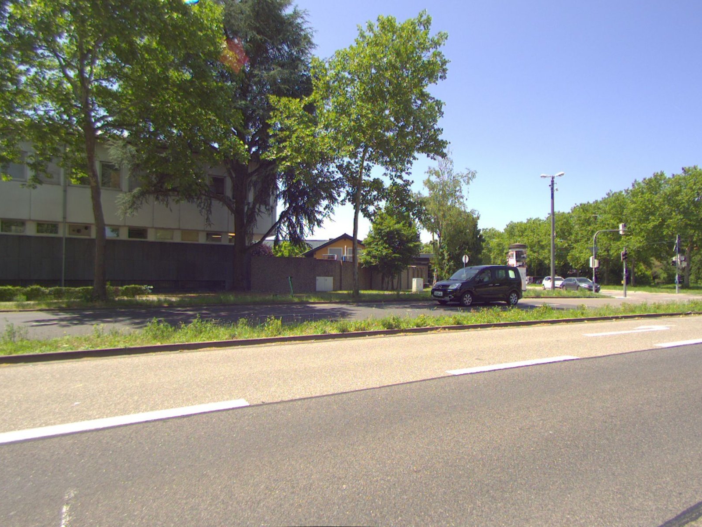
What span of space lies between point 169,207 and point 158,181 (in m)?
3.52

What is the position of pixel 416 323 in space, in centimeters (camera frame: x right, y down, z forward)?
(159, 141, 1071)

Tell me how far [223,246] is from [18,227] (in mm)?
10963

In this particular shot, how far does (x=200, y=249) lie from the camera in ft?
88.5

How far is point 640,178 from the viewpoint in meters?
63.7

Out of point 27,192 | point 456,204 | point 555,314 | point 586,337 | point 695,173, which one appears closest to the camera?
point 586,337

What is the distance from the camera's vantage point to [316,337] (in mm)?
9100

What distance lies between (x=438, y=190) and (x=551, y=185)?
10.3m

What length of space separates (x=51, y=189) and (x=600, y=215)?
76.3m

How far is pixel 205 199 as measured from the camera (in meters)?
26.6

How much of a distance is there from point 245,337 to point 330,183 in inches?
516

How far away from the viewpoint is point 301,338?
890cm

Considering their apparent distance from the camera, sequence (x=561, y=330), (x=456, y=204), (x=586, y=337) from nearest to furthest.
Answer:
(x=586, y=337)
(x=561, y=330)
(x=456, y=204)

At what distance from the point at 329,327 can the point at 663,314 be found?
42.0 feet

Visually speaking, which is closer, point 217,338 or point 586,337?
point 217,338

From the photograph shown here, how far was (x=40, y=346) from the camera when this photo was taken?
6.76 meters

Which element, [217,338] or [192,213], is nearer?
[217,338]

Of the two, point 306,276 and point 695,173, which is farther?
point 695,173

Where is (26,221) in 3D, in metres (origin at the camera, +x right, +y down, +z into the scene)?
(-17.27, -2.16, 22.21)

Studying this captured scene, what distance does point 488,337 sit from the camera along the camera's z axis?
9330mm

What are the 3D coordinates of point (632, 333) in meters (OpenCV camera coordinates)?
(6.57, 1.59, 10.43)

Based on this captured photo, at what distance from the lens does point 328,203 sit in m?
24.4

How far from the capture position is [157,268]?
84.1 feet
